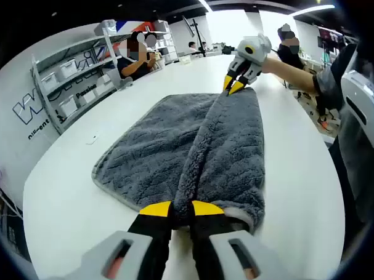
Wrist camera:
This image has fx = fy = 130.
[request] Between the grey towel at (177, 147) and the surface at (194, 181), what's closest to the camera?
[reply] In this photo, of the grey towel at (177, 147) and the surface at (194, 181), the one closer to the camera is the surface at (194, 181).
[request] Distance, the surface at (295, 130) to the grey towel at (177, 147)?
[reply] The segment joining the surface at (295, 130) and the grey towel at (177, 147) has a length of 0.227 m.
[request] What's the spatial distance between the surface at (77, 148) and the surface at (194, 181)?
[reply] A straight line from the surface at (77, 148) to the surface at (194, 181) would be 0.442 m long.
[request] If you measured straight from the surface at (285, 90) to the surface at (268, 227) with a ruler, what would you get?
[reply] The straight-line distance between the surface at (285, 90) and the surface at (268, 227) is 0.433 m.
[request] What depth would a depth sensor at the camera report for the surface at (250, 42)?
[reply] As far as I can tell, the surface at (250, 42) is 0.232 m from the camera.
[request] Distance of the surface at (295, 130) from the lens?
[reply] Relative to the camera, the surface at (295, 130) sits at a depth of 0.187 m.
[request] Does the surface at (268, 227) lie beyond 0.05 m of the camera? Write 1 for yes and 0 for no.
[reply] 1
